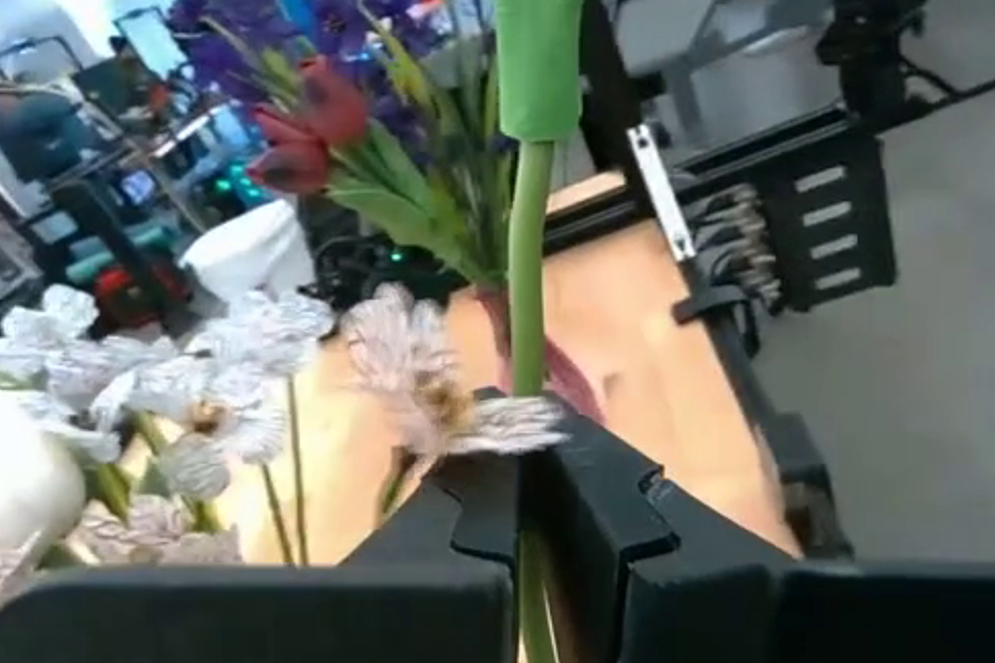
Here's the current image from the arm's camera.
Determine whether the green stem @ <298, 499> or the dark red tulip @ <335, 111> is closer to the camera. The dark red tulip
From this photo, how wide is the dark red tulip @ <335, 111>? 4.6cm
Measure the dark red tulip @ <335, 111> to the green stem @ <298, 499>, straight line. 37.1cm
